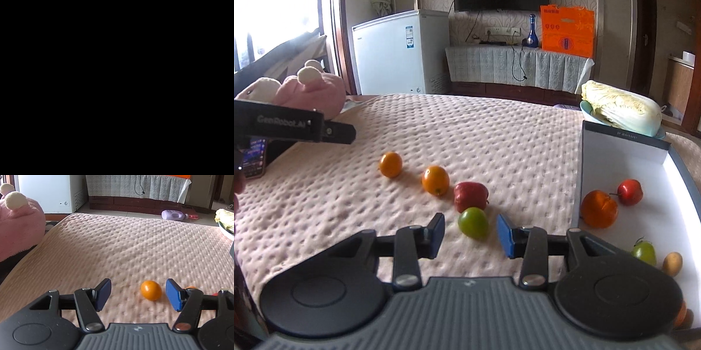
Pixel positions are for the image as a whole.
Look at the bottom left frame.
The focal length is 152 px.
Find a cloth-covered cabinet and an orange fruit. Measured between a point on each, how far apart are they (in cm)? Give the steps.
Cloth-covered cabinet: pixel (137, 184), depth ≈ 163.1 cm
Orange fruit: pixel (151, 290), depth ≈ 23.7 cm
Offset in the image plane ≈ 77.9 cm
Depth offset = 163.1 - 23.7 = 139.4 cm
Straight-line distance = sqrt(offset in the image plane^2 + depth offset^2) = sqrt(77.9^2 + 139.4^2) = 159.7 cm
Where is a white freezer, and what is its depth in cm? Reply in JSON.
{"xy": [52, 176], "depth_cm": 138.1}
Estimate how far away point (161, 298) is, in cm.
25.3
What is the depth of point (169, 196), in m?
1.683
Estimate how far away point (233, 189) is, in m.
2.883
